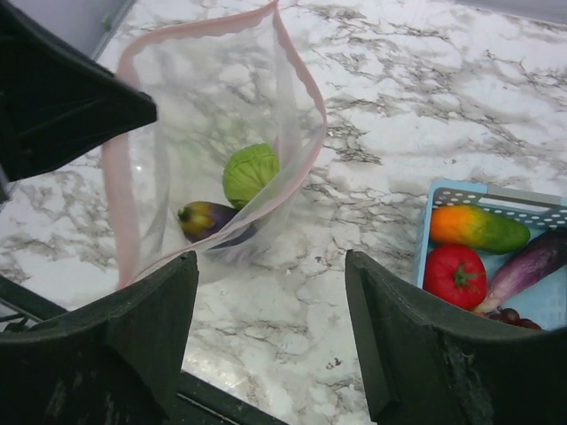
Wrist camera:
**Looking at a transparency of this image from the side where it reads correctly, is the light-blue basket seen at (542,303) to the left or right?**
Right.

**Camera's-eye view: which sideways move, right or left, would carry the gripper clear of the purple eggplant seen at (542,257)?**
Left.

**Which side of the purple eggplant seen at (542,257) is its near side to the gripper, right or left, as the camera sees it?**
Left.

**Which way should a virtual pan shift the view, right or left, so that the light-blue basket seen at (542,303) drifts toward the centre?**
Right.

